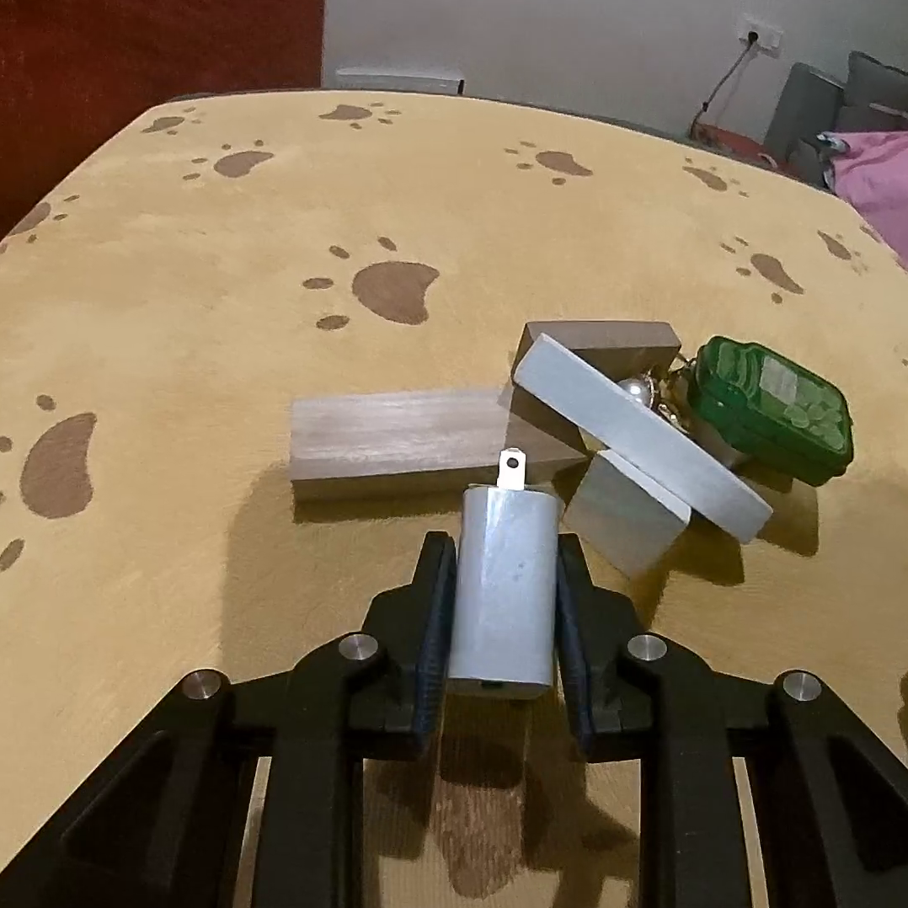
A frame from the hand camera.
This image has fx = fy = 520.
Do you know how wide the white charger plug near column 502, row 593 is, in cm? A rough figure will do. 2
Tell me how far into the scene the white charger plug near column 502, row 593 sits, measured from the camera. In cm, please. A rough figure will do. 10
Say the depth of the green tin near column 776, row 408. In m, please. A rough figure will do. 0.16
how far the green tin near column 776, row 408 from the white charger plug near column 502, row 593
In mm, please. 116
